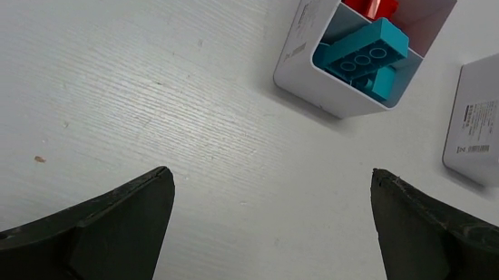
Let me know the depth of the barcode label seen at <474, 149>. -> Looks like 15.5 inches.
Left or right: where is the barcode label seen at <474, 149> relative to the jaws? -> That's right.
